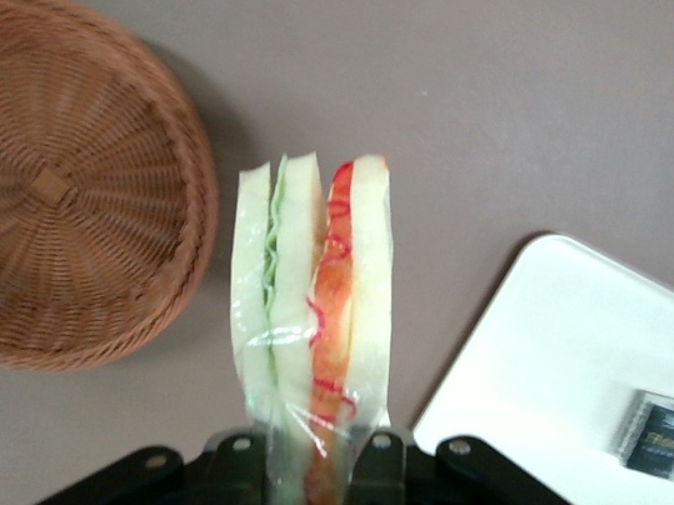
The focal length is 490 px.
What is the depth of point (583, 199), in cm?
43.4
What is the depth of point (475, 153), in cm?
42.4
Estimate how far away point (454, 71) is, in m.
0.410
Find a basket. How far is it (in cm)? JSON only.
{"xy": [96, 190], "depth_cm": 40.1}
